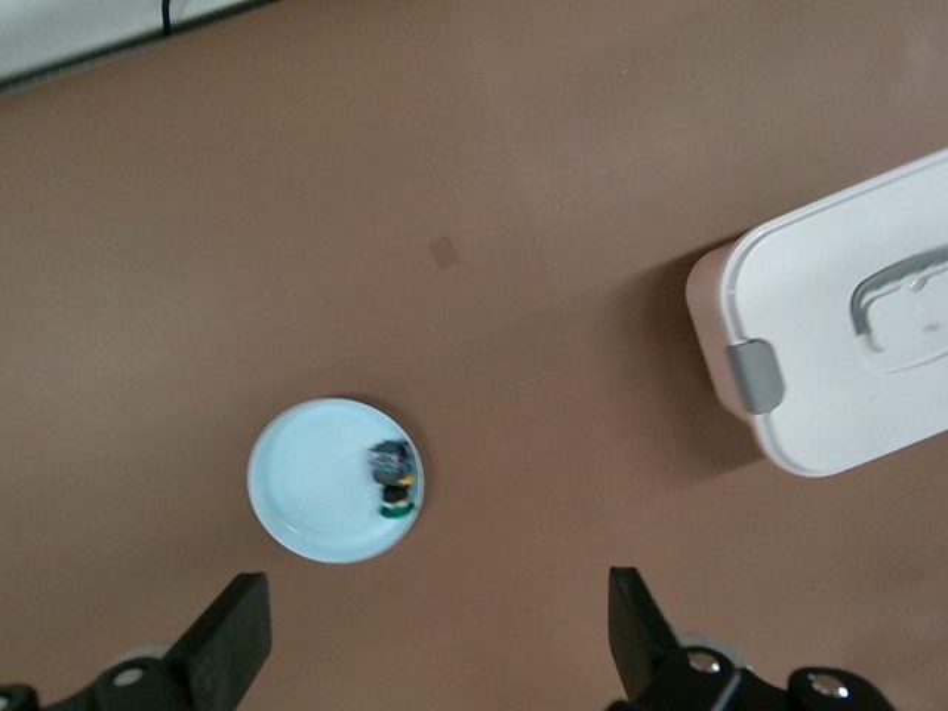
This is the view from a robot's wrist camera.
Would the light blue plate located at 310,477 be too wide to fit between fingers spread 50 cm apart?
no
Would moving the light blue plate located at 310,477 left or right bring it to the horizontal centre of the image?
right
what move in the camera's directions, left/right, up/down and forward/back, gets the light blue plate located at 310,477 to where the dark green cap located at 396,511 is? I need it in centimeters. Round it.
10 cm right, 3 cm down, 2 cm back
